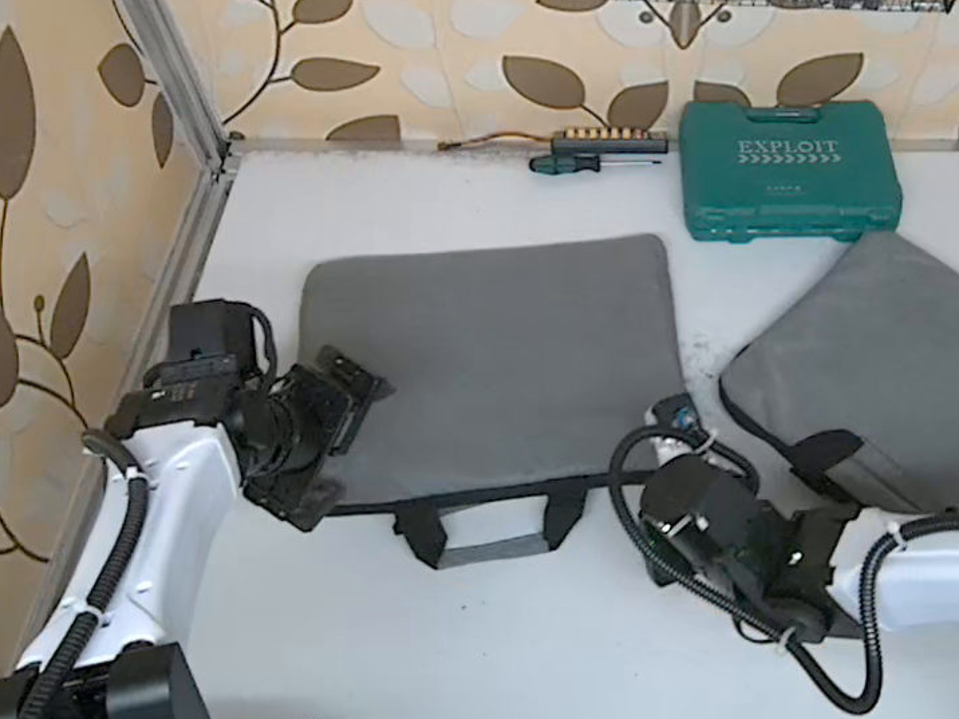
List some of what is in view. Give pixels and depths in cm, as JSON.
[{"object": "green tool case", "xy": [823, 174], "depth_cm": 114.8}, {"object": "black screwdriver bit holder", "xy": [575, 151], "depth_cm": 121.4}, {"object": "red black cable", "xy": [537, 137], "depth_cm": 125.1}]
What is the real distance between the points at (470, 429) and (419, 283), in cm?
21.3
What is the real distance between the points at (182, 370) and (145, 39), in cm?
60.3
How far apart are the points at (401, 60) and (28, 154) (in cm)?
41.3
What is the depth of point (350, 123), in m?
1.249
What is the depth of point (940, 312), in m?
1.055
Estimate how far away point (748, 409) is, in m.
0.965
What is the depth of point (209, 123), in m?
1.230
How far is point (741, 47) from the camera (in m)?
1.160
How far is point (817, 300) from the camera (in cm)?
106.0
